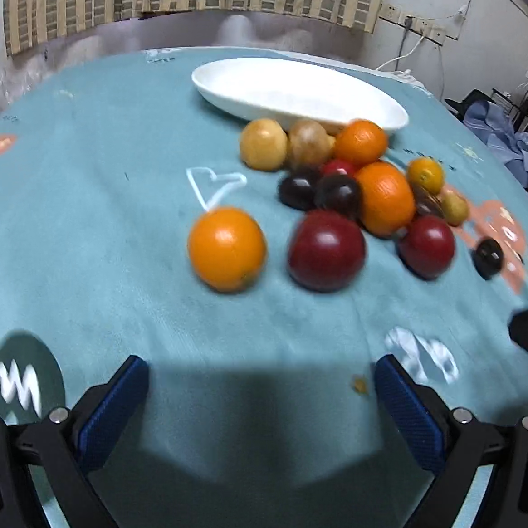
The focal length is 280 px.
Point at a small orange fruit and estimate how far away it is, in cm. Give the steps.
Location: (226, 243)
Edges: (198, 220), (256, 278)
Size in pixels = sqrt((256 - 198)**2 + (278 - 220)**2) = 82 px
Real size ~ 3.7 cm
Depth = focal length * real size / size in pixels = 280 * 3.7 / 82 = 12.6 cm
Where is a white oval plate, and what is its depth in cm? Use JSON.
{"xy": [284, 90], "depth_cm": 30.5}
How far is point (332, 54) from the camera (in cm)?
82.2
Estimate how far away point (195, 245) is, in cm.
11.9
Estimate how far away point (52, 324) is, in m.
0.109
